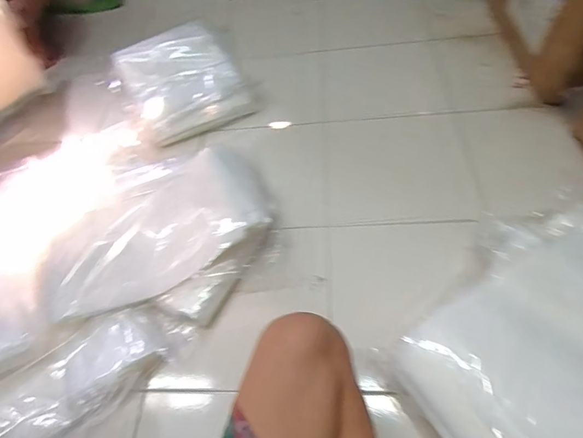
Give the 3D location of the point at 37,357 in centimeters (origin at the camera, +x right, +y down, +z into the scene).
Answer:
(-41.7, 22.8, 61.9)

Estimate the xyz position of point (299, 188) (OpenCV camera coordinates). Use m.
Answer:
(0.018, -0.063, 0.779)

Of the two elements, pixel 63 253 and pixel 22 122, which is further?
pixel 22 122

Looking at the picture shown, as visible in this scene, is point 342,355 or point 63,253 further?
point 63,253

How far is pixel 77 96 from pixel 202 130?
1.479ft

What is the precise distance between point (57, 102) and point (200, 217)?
760 millimetres

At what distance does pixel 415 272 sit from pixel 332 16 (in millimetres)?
932

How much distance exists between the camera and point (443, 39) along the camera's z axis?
1.059 m

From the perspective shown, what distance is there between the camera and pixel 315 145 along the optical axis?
33.98 inches

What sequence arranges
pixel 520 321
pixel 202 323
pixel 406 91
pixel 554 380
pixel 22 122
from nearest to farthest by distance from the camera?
pixel 554 380 → pixel 520 321 → pixel 202 323 → pixel 406 91 → pixel 22 122

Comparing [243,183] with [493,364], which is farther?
[243,183]

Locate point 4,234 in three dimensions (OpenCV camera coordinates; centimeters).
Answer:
(-65.6, 3.4, 86.1)

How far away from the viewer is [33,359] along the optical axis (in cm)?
62.0

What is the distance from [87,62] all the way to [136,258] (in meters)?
0.759

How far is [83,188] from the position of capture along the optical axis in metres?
1.015

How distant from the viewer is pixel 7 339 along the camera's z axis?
0.615 metres

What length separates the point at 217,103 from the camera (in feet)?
2.991

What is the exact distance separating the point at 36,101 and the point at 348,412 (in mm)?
1155

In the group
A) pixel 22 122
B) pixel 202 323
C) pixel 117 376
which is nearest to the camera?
pixel 117 376

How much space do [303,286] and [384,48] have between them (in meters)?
0.745

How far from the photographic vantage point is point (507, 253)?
0.582 meters

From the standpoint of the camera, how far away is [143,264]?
0.644 metres

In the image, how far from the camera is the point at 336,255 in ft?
2.235
